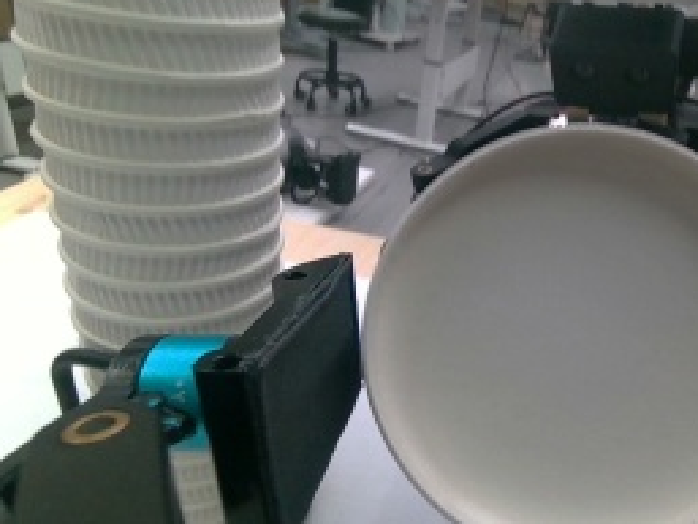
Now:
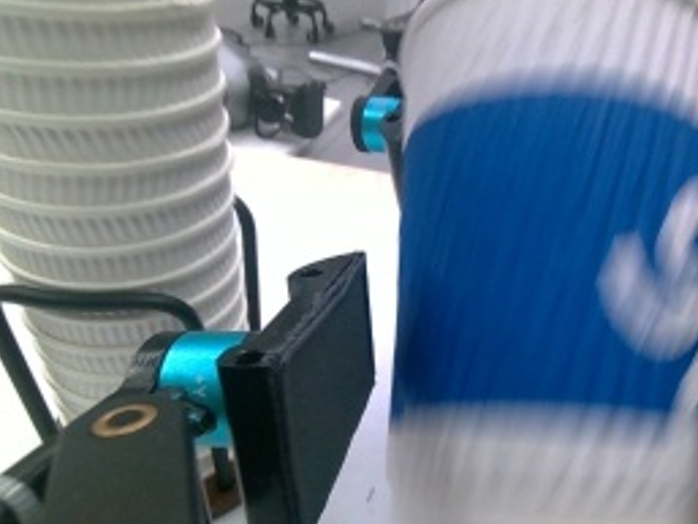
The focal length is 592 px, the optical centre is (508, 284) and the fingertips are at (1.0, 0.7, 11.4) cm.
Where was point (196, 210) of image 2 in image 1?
[247, 254]
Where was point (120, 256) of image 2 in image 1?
[173, 293]
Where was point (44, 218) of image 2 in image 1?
[112, 254]
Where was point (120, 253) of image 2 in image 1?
[173, 290]
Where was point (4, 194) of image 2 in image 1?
[80, 233]
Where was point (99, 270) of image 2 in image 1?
[153, 305]
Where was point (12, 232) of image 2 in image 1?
[81, 265]
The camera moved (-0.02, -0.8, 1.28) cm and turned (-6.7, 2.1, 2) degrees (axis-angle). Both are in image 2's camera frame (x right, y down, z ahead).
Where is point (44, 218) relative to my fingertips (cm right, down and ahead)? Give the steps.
Same point in image 1: (112, 254)
Lens distortion: small
Corrected for the turn = (112, 254) rotated by (6.7, -2.1, -2) degrees = (73, 197)
Parallax in x = 73 - 44 = 29 px
Pixels from centre = 73 - 508 = -435 px
Depth = (focal length * move right - pixels from centre * move ahead) / parallax = (592 * (-0.02) - (-435) * 1.28) / 29 = (-11.84 - (-556.8)) / 29 = 544.96 / 29 = 18.8 cm
Right of the camera ~ -14.9 cm
Down from the camera ~ -2.1 cm
From the fingertips = (right, down, depth) - fingertips = (-14.9, -2.1, 18.8) - (1.0, 0.7, 11.4) = (-15.9, -2.8, 7.4) cm
If I closed now, would that point be between the fingertips? no
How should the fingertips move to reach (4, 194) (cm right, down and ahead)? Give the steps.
Same point in image 1: (80, 233)
Lens distortion: small
Corrected for the turn = (80, 233) rotated by (6.7, -2.1, -2) degrees = (36, 176)
Parallax in x = 36 - 4 = 32 px
Pixels from centre = 36 - 508 = -472 px
Depth = (focal length * move right - pixels from centre * move ahead) / parallax = (592 * (-0.02) - (-472) * 1.28) / 32 = (-11.84 - (-604.16)) / 32 = 592.32 / 32 = 18.5 cm
Right of the camera ~ -16.0 cm
Down from the camera ~ -2.9 cm
From the fingertips = (right, down, depth) - fingertips = (-16.0, -2.9, 18.5) - (1.0, 0.7, 11.4) = (-17.0, -3.6, 7.1) cm
If I closed now, would that point be between the fingertips? no
